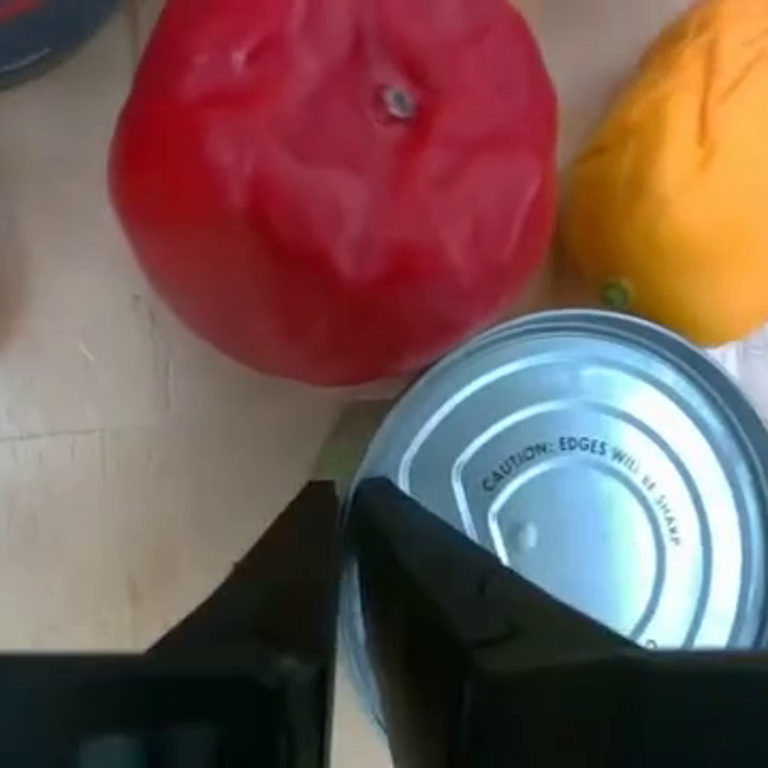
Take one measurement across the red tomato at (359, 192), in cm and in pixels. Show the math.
Real size ~ 6.1 cm
Edge pixels: (112, 192), (553, 192)
Size in the image = 553 - 112 = 441 px
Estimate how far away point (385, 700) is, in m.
0.087
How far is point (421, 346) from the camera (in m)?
0.097
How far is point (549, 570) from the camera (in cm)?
12.0
